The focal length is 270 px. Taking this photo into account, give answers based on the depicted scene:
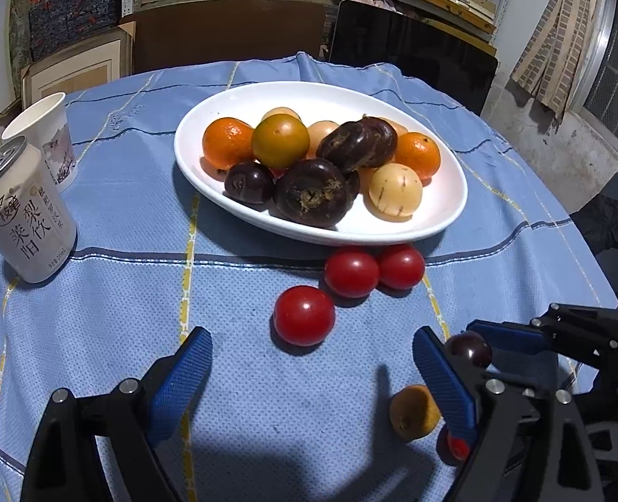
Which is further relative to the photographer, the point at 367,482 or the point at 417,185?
the point at 417,185

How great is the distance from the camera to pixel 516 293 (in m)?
0.180

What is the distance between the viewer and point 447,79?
1.082 metres

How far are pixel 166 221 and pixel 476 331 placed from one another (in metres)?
0.220

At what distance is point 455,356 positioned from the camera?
84 mm

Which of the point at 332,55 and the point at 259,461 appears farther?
the point at 332,55

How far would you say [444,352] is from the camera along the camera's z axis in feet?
0.287

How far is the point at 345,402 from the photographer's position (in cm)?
12.2

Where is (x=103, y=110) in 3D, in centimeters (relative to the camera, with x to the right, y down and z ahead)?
(-30.5, -21.0, 27.7)

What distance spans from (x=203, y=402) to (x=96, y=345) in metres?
0.072

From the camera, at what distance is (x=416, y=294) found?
16.8cm

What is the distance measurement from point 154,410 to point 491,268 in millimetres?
248

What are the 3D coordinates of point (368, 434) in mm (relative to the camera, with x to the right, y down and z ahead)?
(30, 92, 112)

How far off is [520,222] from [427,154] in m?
0.122

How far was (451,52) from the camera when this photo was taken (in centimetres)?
95.3

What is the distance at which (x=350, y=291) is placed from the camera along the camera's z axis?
14.6cm

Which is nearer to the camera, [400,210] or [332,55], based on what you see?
[400,210]
